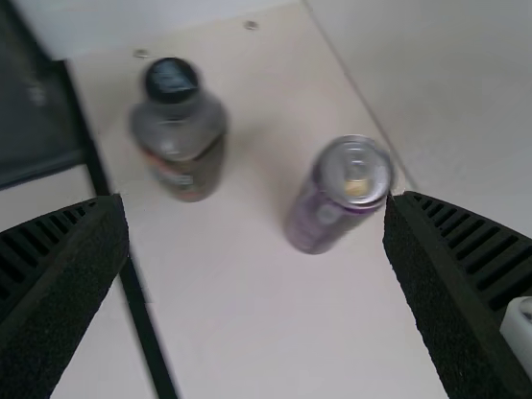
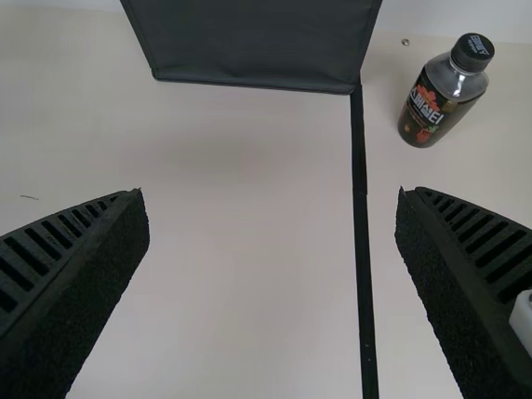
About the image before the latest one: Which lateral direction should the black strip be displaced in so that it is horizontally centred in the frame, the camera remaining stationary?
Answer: right
